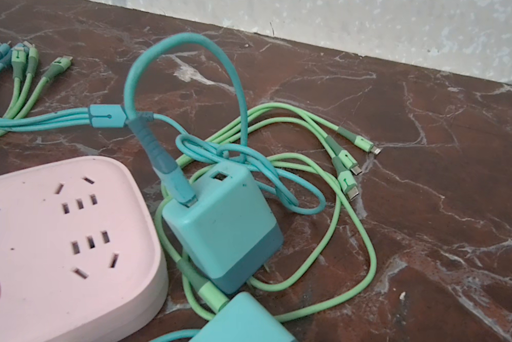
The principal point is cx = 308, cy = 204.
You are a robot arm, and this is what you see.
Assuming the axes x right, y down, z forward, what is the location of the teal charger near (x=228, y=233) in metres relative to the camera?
-0.032, 0.009, 0.157
